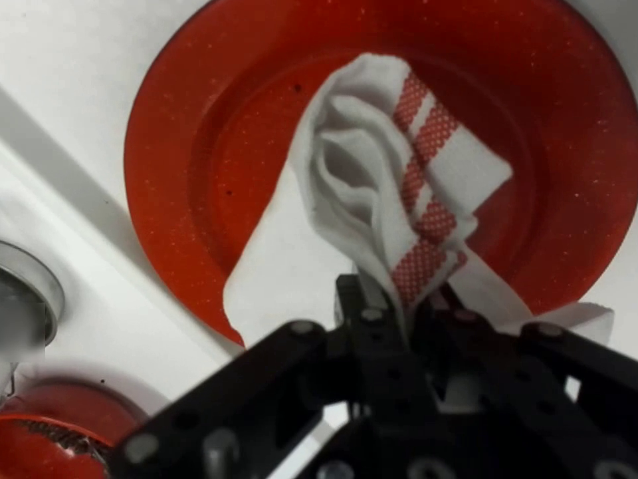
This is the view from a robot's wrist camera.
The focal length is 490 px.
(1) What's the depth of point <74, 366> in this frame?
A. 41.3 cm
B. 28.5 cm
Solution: A
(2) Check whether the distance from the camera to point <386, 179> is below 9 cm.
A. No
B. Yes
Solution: A
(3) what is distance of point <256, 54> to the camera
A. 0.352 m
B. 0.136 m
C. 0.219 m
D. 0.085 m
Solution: C
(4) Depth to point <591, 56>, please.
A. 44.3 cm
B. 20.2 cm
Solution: B
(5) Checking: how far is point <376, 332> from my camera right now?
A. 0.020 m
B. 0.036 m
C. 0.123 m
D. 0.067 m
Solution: C
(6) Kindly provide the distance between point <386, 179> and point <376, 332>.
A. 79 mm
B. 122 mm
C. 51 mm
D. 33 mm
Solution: C
